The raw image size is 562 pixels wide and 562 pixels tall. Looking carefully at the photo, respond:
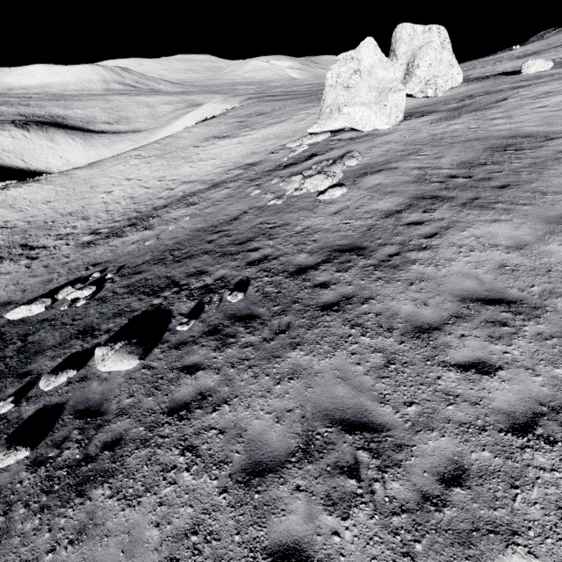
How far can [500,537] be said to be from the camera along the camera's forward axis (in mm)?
3244

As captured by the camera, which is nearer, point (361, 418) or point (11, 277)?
point (361, 418)

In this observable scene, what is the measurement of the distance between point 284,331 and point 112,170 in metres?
40.5

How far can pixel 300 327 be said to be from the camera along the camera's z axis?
6891mm

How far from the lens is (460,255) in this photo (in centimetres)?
755

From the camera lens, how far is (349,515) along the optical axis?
3729 millimetres

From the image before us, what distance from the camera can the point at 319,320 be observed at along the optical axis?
6891mm

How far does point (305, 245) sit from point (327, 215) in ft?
7.48

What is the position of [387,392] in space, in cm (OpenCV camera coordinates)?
(190, 198, 500)

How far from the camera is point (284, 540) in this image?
144 inches

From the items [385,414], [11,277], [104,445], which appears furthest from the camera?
[11,277]

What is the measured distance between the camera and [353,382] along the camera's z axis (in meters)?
5.30

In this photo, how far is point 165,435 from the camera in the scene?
5352mm

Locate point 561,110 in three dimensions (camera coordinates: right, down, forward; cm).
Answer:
(1549, -943, 1552)

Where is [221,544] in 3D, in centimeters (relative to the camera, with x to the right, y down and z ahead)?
(-80, 356, 379)

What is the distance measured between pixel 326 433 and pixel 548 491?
2.82m

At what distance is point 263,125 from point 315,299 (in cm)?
3624

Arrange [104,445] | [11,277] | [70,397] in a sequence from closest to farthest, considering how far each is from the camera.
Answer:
[104,445] < [70,397] < [11,277]

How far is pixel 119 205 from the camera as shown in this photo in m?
28.0

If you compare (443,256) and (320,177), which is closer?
(443,256)

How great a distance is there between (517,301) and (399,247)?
333cm

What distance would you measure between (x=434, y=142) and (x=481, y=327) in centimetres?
1415
